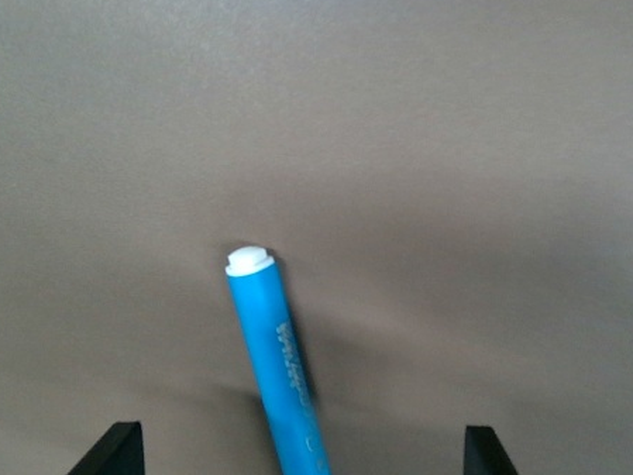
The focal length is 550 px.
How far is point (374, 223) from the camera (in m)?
0.167
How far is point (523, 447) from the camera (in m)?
0.181
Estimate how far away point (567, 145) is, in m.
0.158
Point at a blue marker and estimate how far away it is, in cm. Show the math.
Location: (253, 274)
Endpoints: (268, 419), (312, 408)
Span in pixels = sqrt((312 - 268)^2 + (419 - 408)^2) = 45 px
Real span ≈ 1.4 cm
Depth = focal length * real span / span in pixels = 550 * 1.4 / 45 = 17.1 cm
